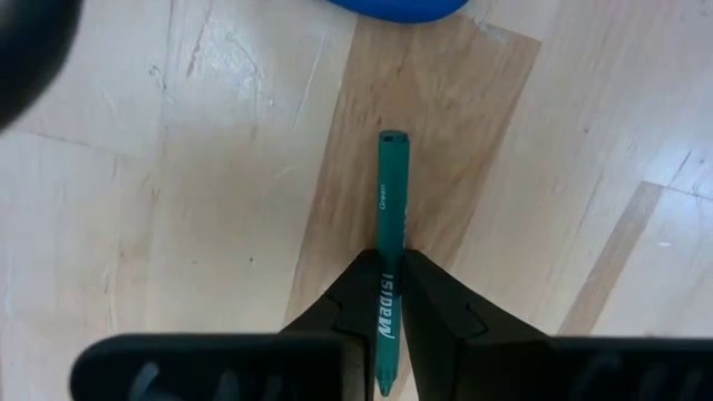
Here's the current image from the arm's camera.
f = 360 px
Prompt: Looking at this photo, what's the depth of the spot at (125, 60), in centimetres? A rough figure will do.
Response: 7 cm

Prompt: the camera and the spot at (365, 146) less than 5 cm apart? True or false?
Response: false

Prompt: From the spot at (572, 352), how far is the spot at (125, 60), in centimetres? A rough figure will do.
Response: 9 cm

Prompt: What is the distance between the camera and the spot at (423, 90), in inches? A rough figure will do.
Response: 3 in

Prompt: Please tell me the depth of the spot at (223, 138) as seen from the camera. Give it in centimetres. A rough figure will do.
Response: 8 cm

